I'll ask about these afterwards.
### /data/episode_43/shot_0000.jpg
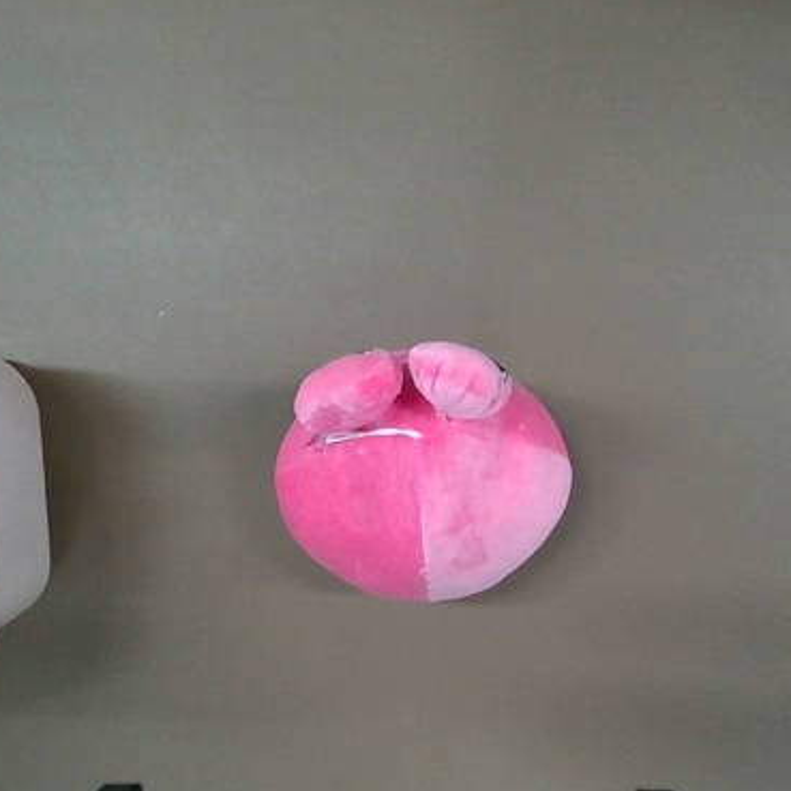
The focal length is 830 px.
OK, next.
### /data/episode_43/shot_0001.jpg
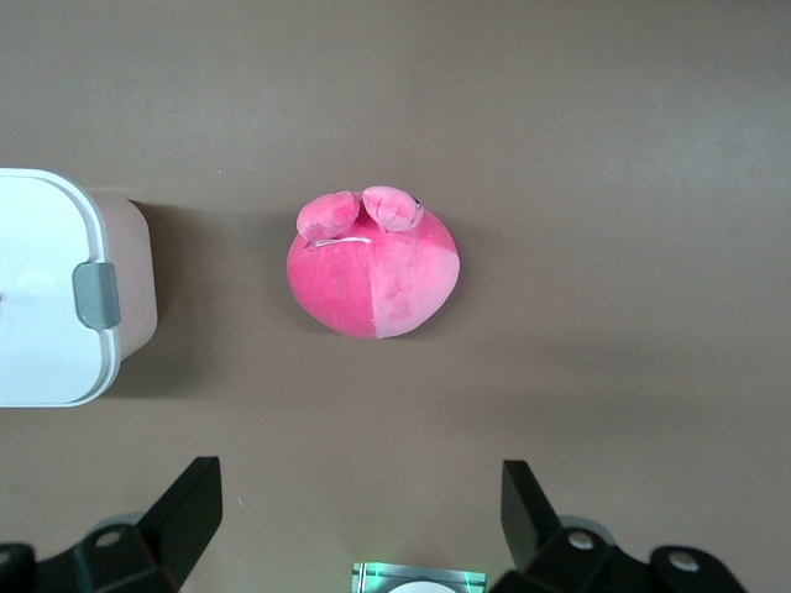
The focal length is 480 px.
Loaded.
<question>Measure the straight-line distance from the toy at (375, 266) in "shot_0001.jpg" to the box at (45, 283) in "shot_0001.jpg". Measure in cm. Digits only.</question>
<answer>31.2</answer>
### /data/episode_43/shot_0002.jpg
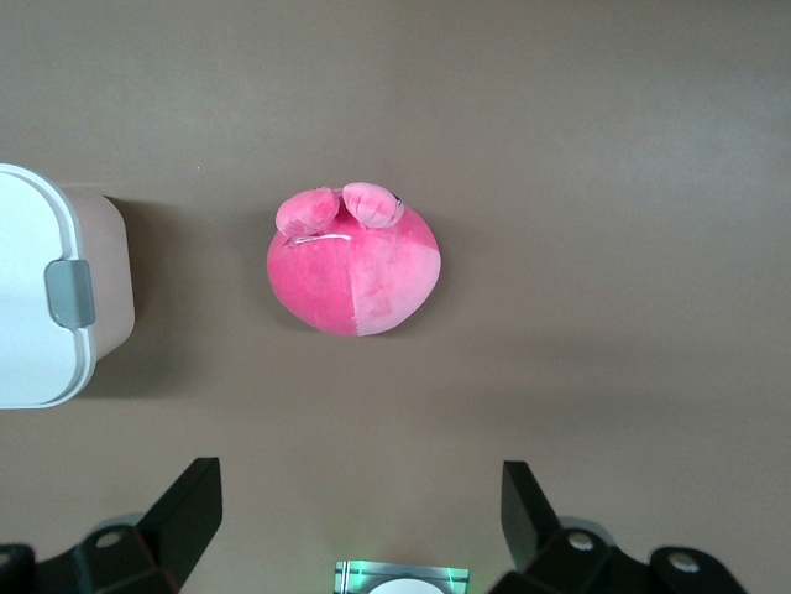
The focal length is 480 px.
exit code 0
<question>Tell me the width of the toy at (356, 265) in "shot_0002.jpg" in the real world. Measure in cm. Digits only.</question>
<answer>18.4</answer>
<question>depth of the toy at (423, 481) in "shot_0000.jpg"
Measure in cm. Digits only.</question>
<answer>46.7</answer>
